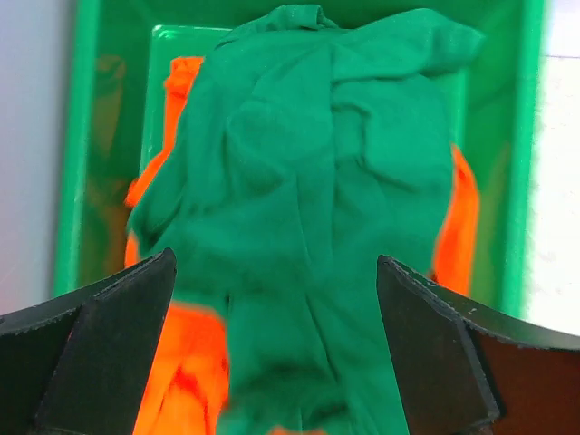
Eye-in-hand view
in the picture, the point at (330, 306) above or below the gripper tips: Below.
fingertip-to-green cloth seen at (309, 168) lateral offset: 1.6 cm right.
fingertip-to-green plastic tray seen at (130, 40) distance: 16.8 cm.
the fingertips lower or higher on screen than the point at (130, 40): Lower.
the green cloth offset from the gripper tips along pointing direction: 6.1 cm.
